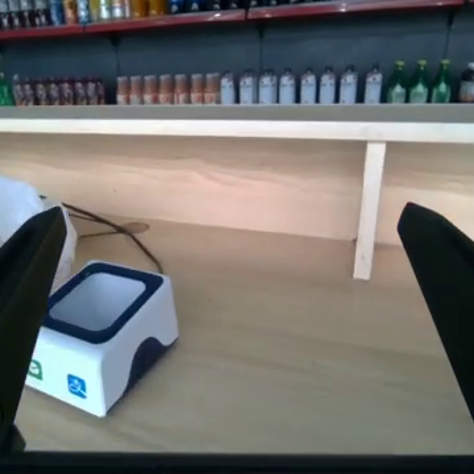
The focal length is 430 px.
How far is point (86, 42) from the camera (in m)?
2.21
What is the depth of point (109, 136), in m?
0.69
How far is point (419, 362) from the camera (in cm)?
37.3
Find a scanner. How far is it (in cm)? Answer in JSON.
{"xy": [100, 336], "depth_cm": 32.9}
